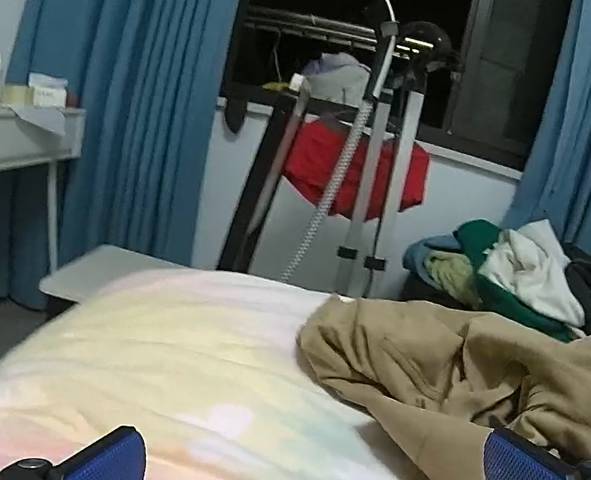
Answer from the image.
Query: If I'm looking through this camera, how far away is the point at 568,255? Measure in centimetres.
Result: About 148.6 centimetres
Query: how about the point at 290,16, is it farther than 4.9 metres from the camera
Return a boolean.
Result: False
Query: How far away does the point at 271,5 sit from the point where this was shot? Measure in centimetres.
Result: About 199.8 centimetres
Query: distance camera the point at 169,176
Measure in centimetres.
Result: About 182.1 centimetres
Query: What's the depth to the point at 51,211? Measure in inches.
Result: About 69.1 inches
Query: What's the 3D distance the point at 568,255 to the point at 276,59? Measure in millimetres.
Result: About 1386 millimetres
